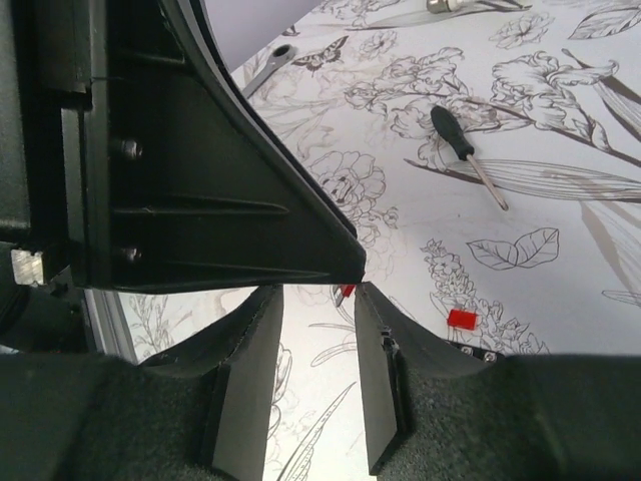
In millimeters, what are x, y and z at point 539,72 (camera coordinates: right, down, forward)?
(215, -169, 387)

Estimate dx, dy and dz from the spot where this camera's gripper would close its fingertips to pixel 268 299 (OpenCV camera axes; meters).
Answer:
(-0.011, -0.001, -0.028)

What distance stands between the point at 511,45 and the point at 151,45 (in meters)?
0.439

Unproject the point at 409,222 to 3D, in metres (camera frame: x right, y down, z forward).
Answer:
(0.076, -0.018, 0.352)

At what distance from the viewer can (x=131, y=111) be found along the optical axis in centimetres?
10.4

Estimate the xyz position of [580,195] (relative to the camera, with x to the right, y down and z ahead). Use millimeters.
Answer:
(200, -36, 304)

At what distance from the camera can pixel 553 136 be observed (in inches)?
13.45

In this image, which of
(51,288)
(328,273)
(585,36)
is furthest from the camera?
(51,288)

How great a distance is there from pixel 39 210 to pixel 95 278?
0.022 meters

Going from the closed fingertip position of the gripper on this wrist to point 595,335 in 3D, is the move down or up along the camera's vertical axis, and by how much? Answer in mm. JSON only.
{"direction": "down", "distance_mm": 41}

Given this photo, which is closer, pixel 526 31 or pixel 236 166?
pixel 236 166

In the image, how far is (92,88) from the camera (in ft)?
0.305

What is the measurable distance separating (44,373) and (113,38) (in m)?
0.087

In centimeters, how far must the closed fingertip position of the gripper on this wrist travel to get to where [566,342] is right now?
20.0

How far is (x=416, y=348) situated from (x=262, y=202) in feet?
0.210

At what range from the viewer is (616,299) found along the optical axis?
0.843 ft

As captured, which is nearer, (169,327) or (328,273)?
(328,273)

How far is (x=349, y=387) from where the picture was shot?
29.3cm

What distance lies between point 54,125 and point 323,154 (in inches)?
14.34

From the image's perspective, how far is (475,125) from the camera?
0.383 m

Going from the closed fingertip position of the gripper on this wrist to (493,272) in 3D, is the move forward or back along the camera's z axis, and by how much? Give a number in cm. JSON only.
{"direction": "forward", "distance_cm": 14.9}

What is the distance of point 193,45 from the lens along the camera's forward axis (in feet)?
0.319

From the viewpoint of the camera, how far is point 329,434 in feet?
0.918

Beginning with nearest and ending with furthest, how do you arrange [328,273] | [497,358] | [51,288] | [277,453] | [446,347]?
[446,347] < [328,273] < [497,358] < [277,453] < [51,288]

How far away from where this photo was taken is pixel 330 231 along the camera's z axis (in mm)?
130

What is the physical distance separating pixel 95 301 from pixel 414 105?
42.9cm

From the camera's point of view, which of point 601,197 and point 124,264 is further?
point 601,197
